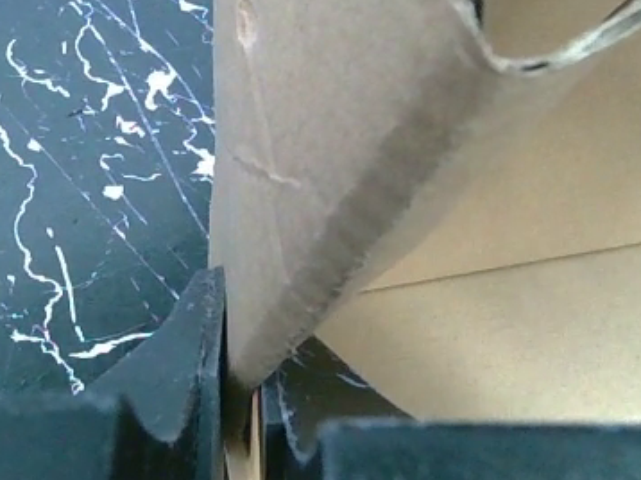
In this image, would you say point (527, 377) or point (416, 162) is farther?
point (527, 377)

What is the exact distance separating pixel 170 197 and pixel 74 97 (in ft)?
0.20

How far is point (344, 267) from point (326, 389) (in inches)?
0.88

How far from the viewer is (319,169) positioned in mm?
67

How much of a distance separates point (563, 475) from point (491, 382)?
19.9 centimetres

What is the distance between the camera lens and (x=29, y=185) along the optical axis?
236 millimetres

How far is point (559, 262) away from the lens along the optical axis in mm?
249

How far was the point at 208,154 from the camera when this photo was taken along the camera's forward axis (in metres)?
0.26

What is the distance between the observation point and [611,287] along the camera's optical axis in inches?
9.72

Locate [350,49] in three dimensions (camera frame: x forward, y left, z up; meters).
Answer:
(0.059, -0.002, 0.016)

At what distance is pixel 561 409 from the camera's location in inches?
8.95

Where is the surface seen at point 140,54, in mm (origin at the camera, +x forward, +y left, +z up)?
(276, 74, 76)

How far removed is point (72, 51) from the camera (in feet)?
0.89

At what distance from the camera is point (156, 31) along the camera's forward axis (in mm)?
284

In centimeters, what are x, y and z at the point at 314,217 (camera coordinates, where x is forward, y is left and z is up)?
(6.9, 0.1, 0.2)

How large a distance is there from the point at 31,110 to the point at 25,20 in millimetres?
50

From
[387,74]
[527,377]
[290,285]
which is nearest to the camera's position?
[387,74]

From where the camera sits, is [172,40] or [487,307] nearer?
[487,307]

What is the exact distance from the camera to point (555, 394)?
22.9cm

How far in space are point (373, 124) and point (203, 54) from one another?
240 millimetres

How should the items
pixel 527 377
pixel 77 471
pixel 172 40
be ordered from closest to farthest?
1. pixel 77 471
2. pixel 527 377
3. pixel 172 40

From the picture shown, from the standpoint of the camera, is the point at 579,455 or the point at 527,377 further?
the point at 527,377
